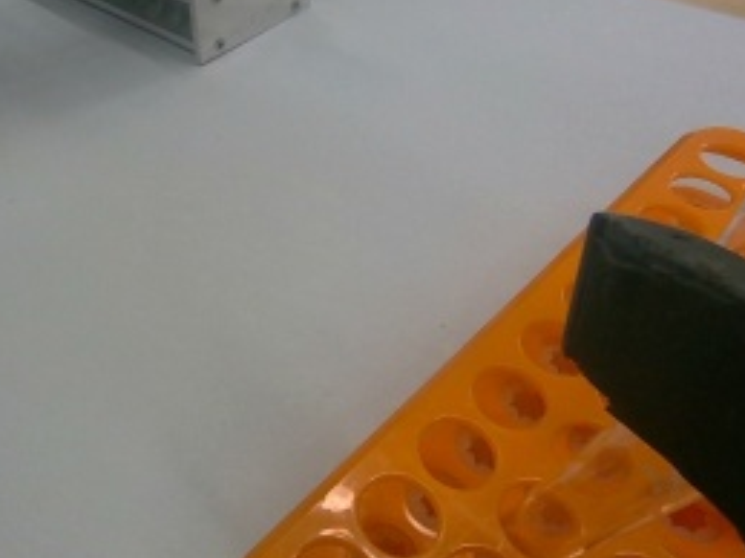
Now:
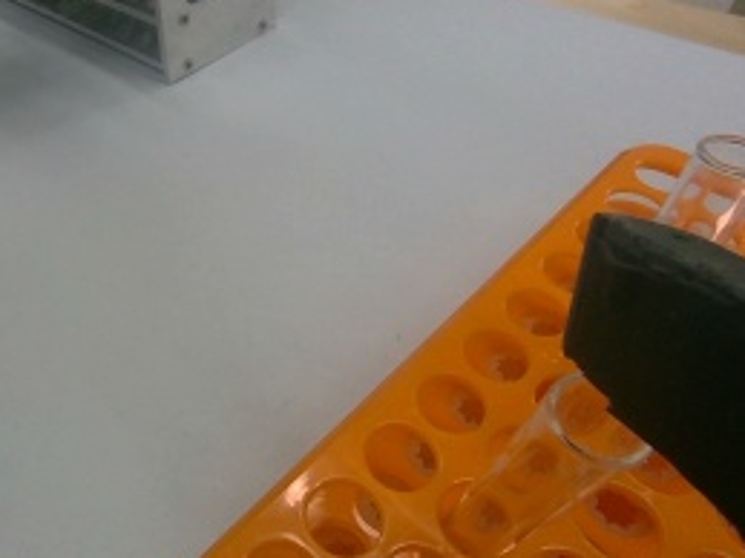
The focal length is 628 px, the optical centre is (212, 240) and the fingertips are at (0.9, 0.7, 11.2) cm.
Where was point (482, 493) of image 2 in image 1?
[544, 494]
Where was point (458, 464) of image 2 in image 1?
[517, 462]
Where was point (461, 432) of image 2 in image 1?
[519, 428]
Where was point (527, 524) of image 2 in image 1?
[598, 529]
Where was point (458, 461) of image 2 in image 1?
[517, 459]
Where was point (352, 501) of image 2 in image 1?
[401, 497]
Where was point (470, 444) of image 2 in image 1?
[530, 440]
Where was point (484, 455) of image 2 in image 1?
[546, 453]
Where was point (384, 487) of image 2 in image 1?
[440, 485]
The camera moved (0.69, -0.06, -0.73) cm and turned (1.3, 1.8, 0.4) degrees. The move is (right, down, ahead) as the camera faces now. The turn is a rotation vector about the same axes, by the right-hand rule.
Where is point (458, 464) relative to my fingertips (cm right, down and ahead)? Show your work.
In image 1: (517, 462)
Lens distortion: small
With the camera's turn undone = (517, 462) rotated by (-1.3, -1.8, -0.4) degrees = (497, 473)
Shift in x = 497 - 458 = 39 px
Pixels from centre = 497 - 212 = 285 px
Depth = (focal length · move right - pixels from centre · move ahead) / shift = (628 · 0.69 - 285 · (-0.73)) / 39 = (433.32 - (-208.05)) / 39 = 641.37 / 39 = 16.4 cm
Right of the camera = (x - centre x) · depth / focal length = (458 - 212) · 16.4 / 628 = 6.4 cm
Down from the camera = (y - centre y) · depth / focal length = (464 - 240) · 16.4 / 628 = 5.8 cm
From the fingertips = (right, down, depth) - fingertips = (6.4, 5.8, 16.4) - (0.9, 0.7, 11.2) = (5.5, 5.1, 5.2) cm
Between the fingers? no
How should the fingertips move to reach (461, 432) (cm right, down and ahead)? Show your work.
In image 1: (519, 428)
Lens distortion: small
With the camera's turn undone = (519, 428) rotated by (-1.3, -1.8, -0.4) degrees = (498, 439)
Shift in x = 498 - 461 = 37 px
Pixels from centre = 498 - 212 = 286 px
Depth = (focal length · move right - pixels from centre · move ahead) / shift = (628 · 0.69 - 286 · (-0.73)) / 37 = (433.32 - (-208.78)) / 37 = 642.1 / 37 = 17.4 cm
Right of the camera = (x - centre x) · depth / focal length = (461 - 212) · 17.4 / 628 = 6.9 cm
Down from the camera = (y - centre y) · depth / focal length = (432 - 240) · 17.4 / 628 = 5.3 cm
From the fingertips = (right, down, depth) - fingertips = (6.9, 5.3, 17.4) - (0.9, 0.7, 11.2) = (6.0, 4.6, 6.2) cm
Between the fingers? no
